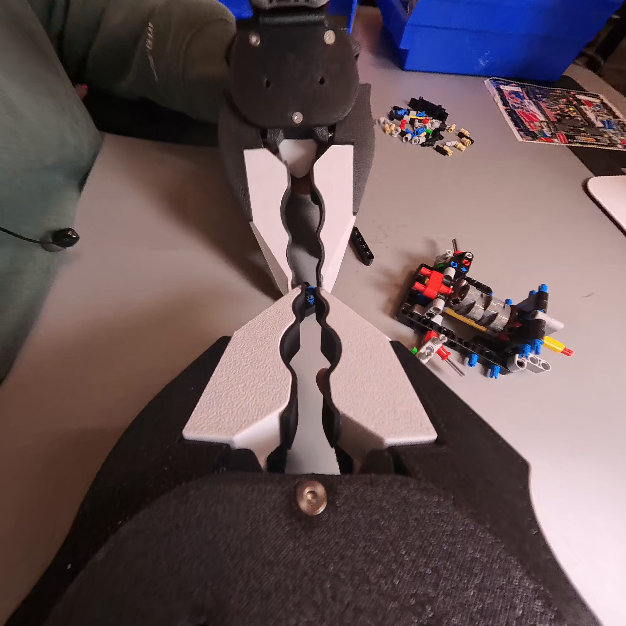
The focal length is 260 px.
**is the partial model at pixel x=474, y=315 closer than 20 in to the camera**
yes

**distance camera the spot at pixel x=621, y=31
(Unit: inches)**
56.6

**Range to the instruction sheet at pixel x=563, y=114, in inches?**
15.1

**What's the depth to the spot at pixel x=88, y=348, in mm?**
172

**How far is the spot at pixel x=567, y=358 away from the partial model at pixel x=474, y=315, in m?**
0.089

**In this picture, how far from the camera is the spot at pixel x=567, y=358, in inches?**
7.8

